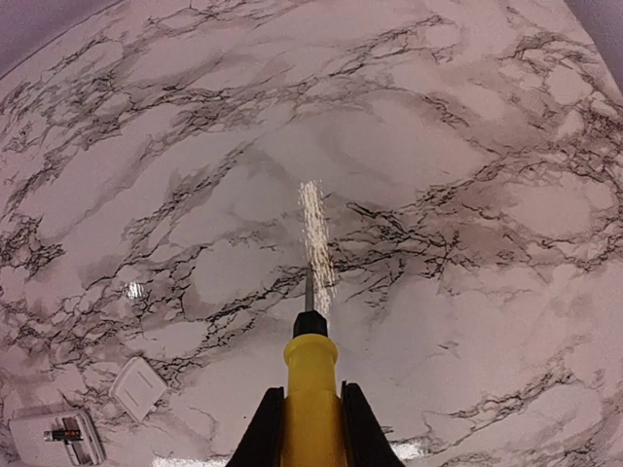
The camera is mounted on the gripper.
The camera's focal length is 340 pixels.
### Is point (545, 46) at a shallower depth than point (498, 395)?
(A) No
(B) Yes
(A)

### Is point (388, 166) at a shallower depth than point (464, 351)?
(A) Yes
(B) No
(B)

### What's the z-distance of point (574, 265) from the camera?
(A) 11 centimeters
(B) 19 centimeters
(B)

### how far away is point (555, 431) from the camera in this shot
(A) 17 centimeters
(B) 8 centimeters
(A)

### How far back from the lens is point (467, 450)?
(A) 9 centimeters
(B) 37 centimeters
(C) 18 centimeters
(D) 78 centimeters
(C)

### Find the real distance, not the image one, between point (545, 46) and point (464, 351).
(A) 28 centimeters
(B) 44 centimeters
(A)

